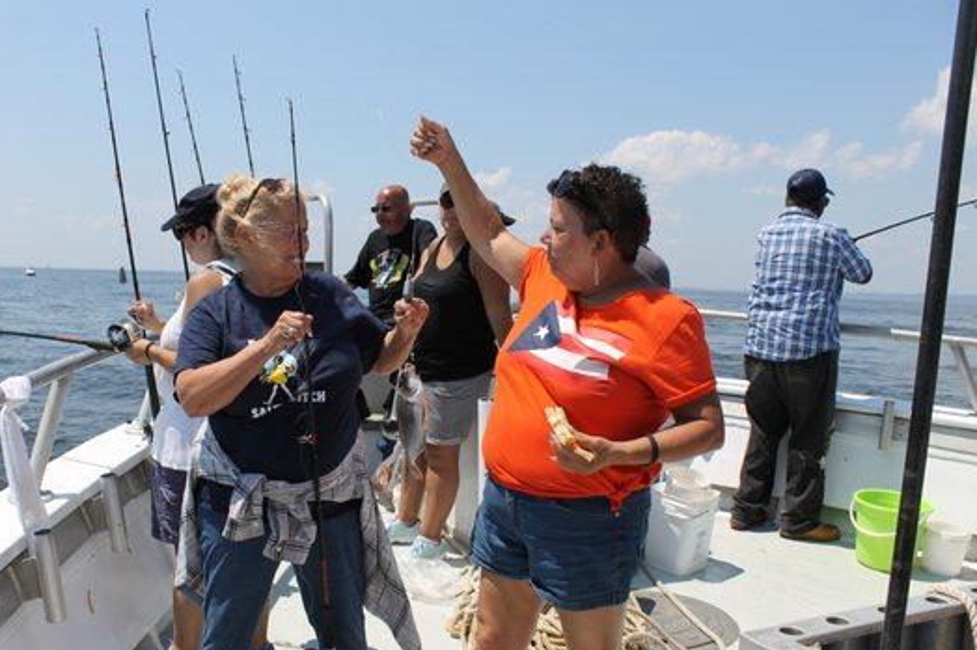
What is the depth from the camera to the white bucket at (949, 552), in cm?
410.9
